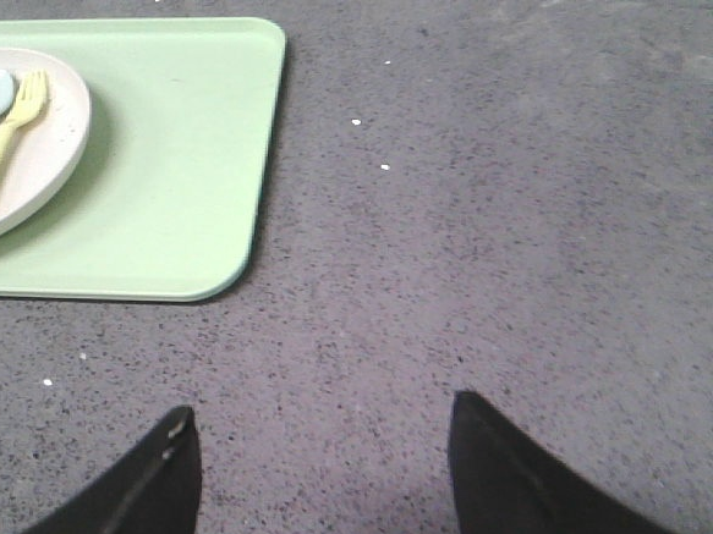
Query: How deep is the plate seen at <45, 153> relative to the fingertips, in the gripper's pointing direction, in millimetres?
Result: 317 mm
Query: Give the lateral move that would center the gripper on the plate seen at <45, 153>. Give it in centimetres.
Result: left: 19.0 cm
